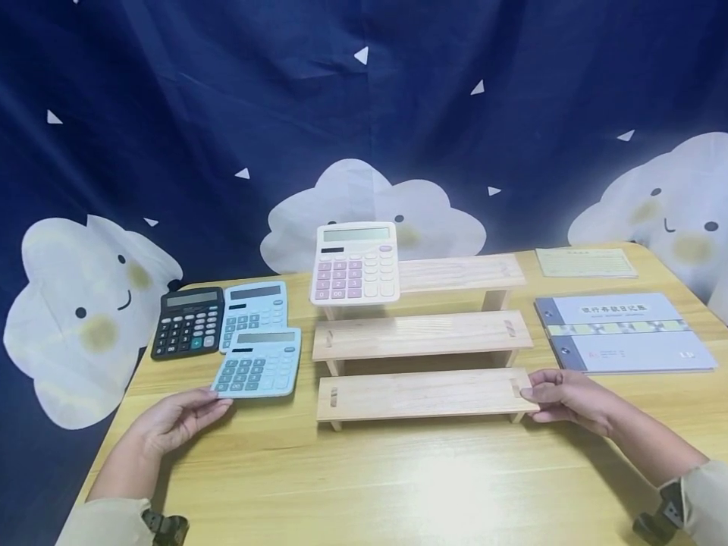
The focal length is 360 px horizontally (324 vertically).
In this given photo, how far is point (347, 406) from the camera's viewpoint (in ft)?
1.60

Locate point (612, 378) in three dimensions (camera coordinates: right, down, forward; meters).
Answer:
(0.368, 0.174, 0.515)

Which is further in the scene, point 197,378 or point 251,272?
point 251,272

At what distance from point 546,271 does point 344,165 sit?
0.46 meters

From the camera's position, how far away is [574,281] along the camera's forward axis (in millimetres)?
665

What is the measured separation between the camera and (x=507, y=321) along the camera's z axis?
0.49 metres

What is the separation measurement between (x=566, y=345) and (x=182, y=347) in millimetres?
651

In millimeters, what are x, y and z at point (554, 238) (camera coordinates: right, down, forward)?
(397, -79, 728)

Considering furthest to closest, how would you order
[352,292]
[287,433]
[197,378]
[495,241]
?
[495,241] > [197,378] > [287,433] > [352,292]

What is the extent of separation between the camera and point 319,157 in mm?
591

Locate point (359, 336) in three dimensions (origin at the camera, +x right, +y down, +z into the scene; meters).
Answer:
(-0.006, 0.100, 0.500)

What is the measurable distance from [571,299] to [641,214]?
0.28m

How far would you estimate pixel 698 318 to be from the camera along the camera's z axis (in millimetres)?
566

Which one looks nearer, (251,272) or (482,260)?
(482,260)

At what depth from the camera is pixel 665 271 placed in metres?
0.65

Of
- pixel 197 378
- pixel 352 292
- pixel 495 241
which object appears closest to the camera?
pixel 352 292

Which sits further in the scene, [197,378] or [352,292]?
[197,378]

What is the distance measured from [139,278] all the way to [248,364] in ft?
0.98

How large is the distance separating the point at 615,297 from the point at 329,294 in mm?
513

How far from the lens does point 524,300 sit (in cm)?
64.3

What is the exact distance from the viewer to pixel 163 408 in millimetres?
469

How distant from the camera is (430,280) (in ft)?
1.60

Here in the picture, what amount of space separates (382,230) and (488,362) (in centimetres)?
29.0
